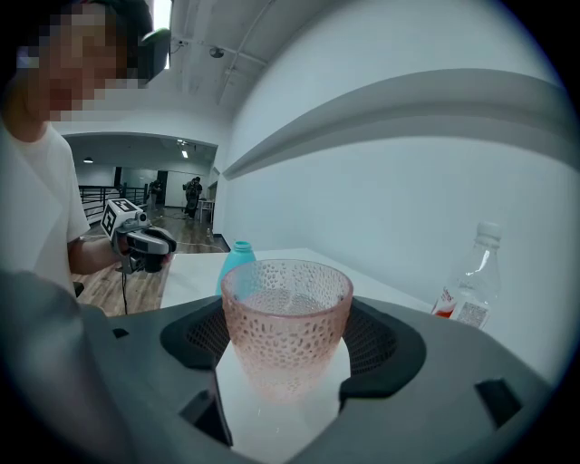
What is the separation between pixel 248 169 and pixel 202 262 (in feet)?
5.49

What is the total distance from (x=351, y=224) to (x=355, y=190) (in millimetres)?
151

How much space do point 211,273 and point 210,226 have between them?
12.646 feet

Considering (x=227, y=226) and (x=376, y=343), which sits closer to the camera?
(x=376, y=343)

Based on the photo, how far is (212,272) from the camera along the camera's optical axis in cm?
34.2

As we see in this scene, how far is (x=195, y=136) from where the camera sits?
2340mm

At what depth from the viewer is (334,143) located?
645 millimetres

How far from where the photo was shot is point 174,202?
12.902 ft

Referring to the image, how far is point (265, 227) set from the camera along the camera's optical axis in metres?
1.25

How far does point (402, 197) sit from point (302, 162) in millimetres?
652

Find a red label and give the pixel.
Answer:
(445, 311)

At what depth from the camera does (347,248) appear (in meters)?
0.59

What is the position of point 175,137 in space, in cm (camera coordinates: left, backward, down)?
(247.3, -211.7, -204.3)

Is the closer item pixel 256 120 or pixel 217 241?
pixel 256 120

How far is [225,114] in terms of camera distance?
2.54 m

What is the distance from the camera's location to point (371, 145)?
486 millimetres

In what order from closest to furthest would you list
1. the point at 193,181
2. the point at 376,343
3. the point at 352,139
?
the point at 376,343
the point at 352,139
the point at 193,181

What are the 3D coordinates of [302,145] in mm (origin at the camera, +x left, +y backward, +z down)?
(-92, -867, -600)
